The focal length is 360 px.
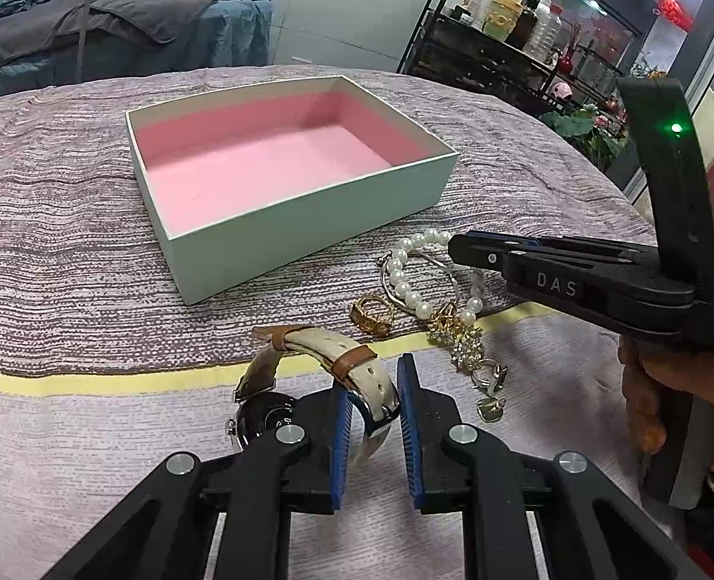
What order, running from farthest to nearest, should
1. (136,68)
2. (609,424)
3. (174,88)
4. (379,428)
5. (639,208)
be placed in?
(639,208), (136,68), (174,88), (609,424), (379,428)

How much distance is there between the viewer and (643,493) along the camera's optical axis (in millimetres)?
133

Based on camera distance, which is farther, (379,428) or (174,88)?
(174,88)

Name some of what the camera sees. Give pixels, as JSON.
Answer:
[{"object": "watch", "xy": [326, 368]}]

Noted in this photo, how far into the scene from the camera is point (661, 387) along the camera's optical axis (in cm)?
12.3

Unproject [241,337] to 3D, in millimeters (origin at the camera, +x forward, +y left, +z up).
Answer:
(171, 57, -23)

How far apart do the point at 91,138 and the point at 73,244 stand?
13.8 centimetres

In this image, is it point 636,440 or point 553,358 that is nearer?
point 636,440

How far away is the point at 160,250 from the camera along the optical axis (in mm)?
193

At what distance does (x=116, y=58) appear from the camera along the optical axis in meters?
0.546

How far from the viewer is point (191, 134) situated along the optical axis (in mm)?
243

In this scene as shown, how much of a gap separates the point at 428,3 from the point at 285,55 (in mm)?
577

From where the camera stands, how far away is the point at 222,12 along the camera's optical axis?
2.036ft

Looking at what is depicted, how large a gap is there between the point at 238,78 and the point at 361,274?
32.1 cm

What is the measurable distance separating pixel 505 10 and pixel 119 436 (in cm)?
101.4

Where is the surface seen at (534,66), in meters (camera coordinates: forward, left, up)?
(0.716, -0.451, 0.567)

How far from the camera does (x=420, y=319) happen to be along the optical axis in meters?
0.202

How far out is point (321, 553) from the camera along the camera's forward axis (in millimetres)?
111
